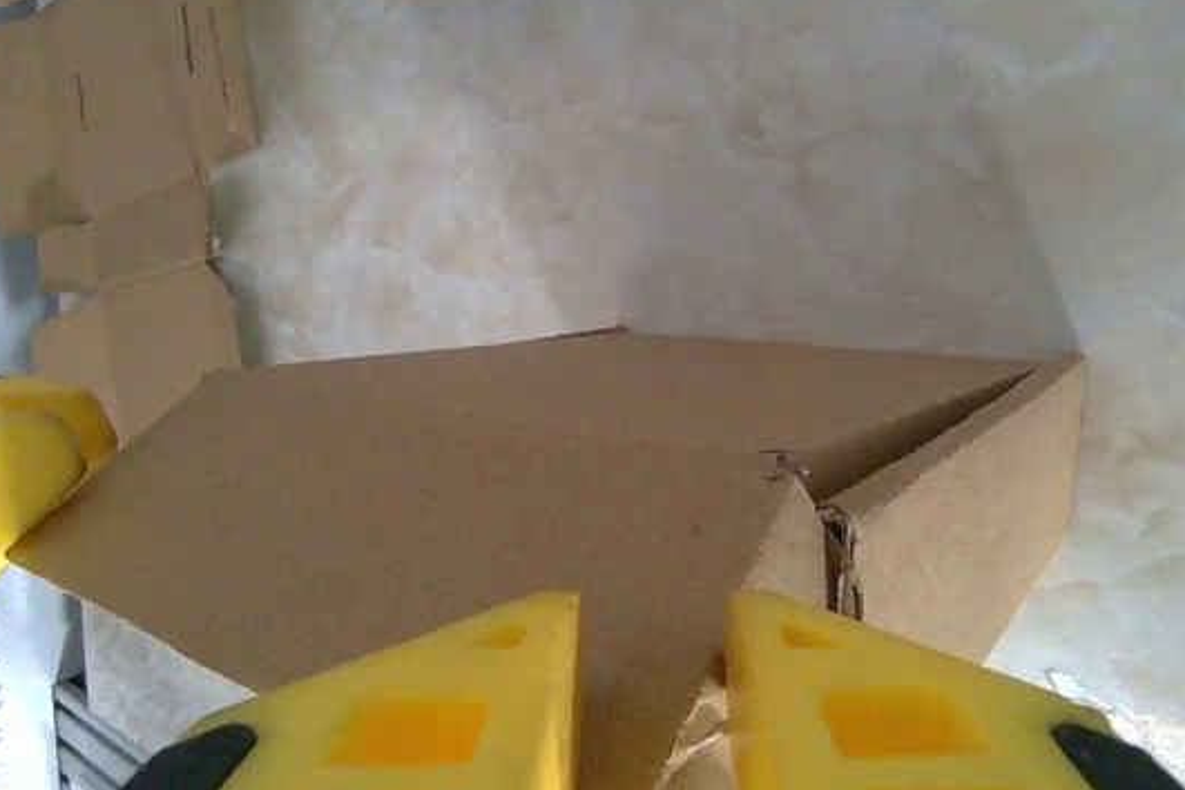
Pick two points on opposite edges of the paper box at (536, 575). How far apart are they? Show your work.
Real span: about 19.8 cm
Edges: (19, 545), (1017, 603)
Span in pixels = sqrt((1017 - 19)^2 + (603 - 545)^2) = 1000 px
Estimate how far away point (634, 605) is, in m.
0.102
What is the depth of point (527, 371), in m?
0.201
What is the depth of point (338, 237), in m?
0.418
